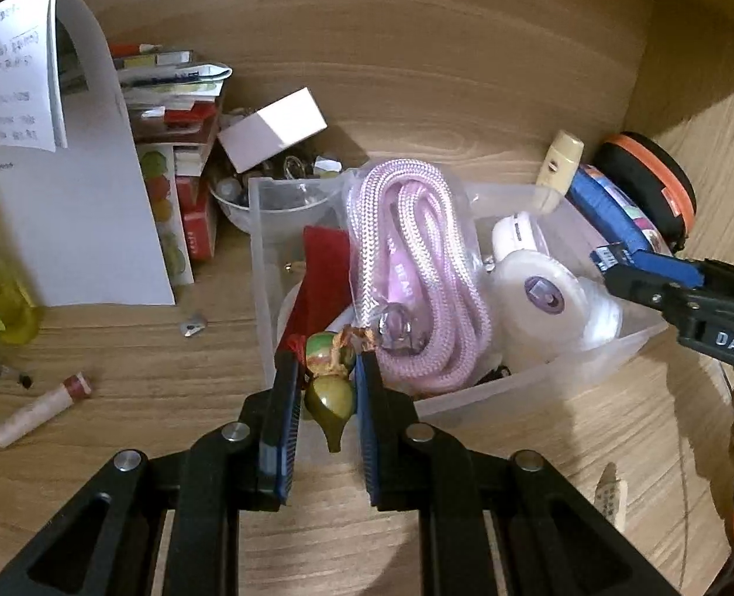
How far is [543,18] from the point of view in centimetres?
24.8

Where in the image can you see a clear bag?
(417, 258)

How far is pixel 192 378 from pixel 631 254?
1.294 ft

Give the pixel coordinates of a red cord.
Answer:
(295, 343)

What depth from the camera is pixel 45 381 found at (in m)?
0.160

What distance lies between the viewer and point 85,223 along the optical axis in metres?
0.162

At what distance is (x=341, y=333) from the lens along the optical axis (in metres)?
0.131

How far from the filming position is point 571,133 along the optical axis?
12.91 inches

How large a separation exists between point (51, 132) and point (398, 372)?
16.6 centimetres

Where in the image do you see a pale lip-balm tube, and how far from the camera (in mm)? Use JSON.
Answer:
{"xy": [37, 409], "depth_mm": 136}

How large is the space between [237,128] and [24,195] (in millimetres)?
150

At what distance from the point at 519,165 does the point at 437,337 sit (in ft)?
1.068

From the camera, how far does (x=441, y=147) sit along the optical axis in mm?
342

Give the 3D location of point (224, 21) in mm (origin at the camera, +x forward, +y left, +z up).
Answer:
(199, 104, 212)

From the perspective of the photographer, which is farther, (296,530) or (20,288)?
(20,288)

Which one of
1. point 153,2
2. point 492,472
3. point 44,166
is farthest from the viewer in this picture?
point 153,2

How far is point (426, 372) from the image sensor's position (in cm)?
14.4

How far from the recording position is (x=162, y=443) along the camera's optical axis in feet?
0.527

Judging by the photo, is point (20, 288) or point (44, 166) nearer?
point (44, 166)

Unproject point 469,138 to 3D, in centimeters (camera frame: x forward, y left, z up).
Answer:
(34.2, -11.2, 16.4)
